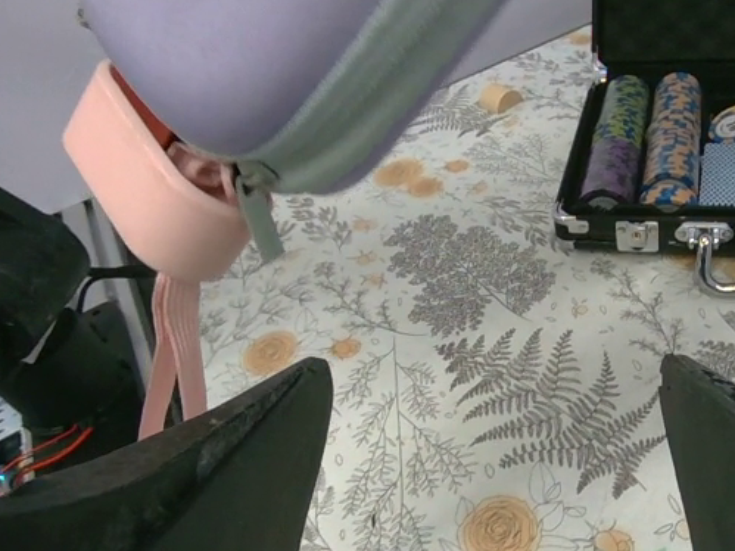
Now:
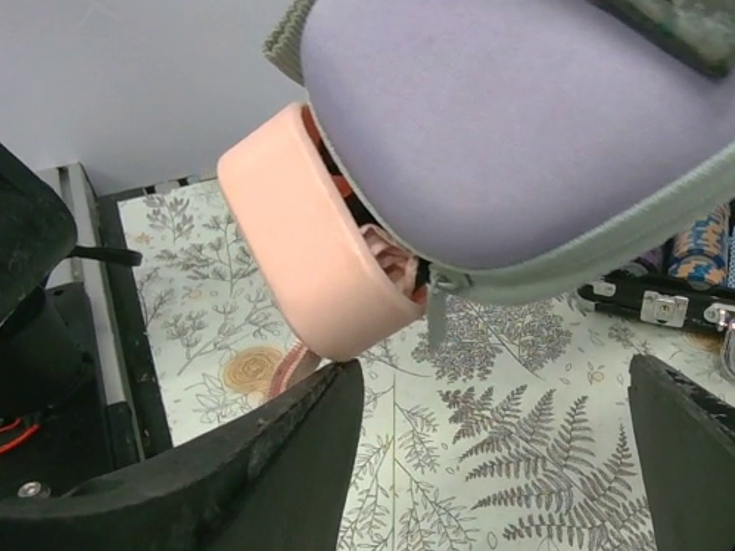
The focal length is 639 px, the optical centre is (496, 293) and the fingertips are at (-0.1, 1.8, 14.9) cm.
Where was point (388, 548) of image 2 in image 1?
[398, 490]
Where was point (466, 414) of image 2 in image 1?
[460, 363]
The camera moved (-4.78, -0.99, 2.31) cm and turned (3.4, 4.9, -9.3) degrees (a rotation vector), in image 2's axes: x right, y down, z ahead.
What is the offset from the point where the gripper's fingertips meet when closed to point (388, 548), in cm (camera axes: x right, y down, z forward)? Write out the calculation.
Match in image 1: (398, 490)
Lens distortion: small
Without the rotation = (398, 490) rotated by (-3.4, -4.9, 9.3) degrees = (304, 513)
Parallax in x = 304 - 388 = -84 px
Pixels from centre = 304 - 496 = -192 px
Depth = (focal length * move right - pixels from centre * move ahead) / parallax = (639 * (-4.78) - (-192) * 2.31) / (-84) = (-3054.42 - (-443.52)) / (-84) = -2610.9 / (-84) = 31.1 cm
Right of the camera = (x - centre x) * depth / focal length = (388 - 496) * 31.1 / 639 = -5.3 cm
Down from the camera = (y - centre y) * depth / focal length = (548 - 293) * 31.1 / 639 = 12.4 cm
Offset = (right, down, depth) - fingertips = (-5.3, 12.4, 31.1) - (-0.1, 1.8, 14.9) = (-5.2, 10.6, 16.2) cm
Between the fingers? no
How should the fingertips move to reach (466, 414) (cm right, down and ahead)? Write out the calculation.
Match in image 1: (460, 363)
Lens distortion: small
Without the rotation = (460, 363) rotated by (-3.4, -4.9, 9.3) degrees = (390, 391)
Parallax in x = 390 - 466 = -76 px
Pixels from centre = 390 - 496 = -106 px
Depth = (focal length * move right - pixels from centre * move ahead) / parallax = (639 * (-4.78) - (-106) * 2.31) / (-76) = (-3054.42 - (-244.86)) / (-76) = -2809.56 / (-76) = 37.0 cm
Right of the camera = (x - centre x) * depth / focal length = (466 - 496) * 37.0 / 639 = -1.7 cm
Down from the camera = (y - centre y) * depth / focal length = (414 - 293) * 37.0 / 639 = 7.0 cm
Offset = (right, down, depth) - fingertips = (-1.7, 7.0, 37.0) - (-0.1, 1.8, 14.9) = (-1.6, 5.2, 22.1) cm
Between the fingers? no
